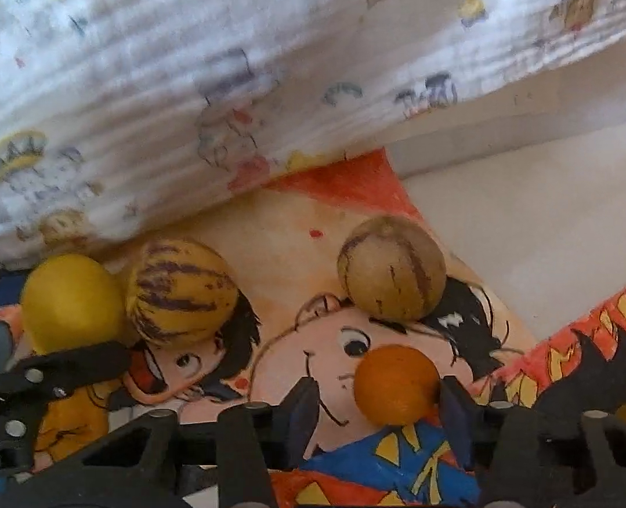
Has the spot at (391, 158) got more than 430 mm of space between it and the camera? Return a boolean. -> False
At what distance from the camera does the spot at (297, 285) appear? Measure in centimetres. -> 21.9 cm
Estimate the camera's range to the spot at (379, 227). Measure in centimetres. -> 18.5 cm
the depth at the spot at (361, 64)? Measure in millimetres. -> 191 mm
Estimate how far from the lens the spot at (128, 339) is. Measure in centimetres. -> 18.7 cm
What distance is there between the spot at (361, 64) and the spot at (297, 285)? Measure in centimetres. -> 11.3 cm
